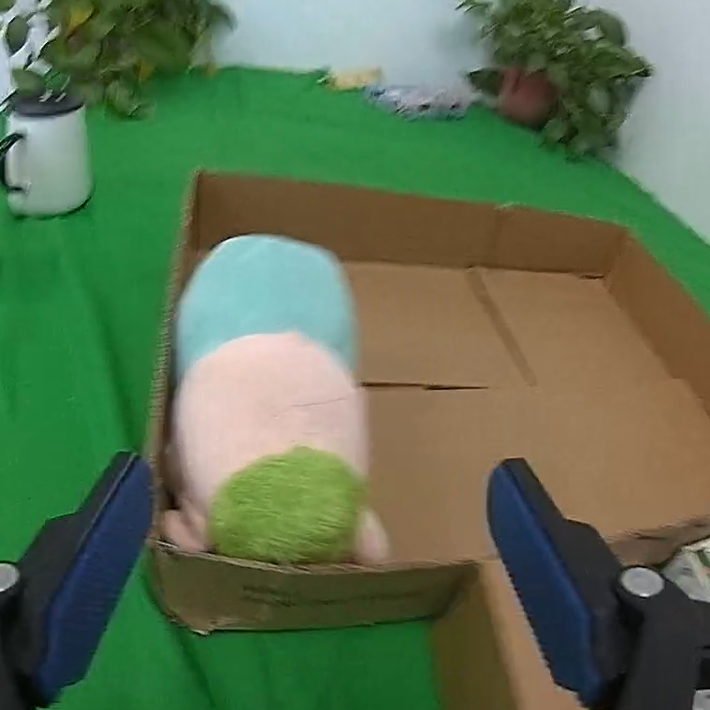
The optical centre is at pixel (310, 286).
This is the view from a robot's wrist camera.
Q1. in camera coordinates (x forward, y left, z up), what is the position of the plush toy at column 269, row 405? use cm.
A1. (23.0, 2.0, -3.9)

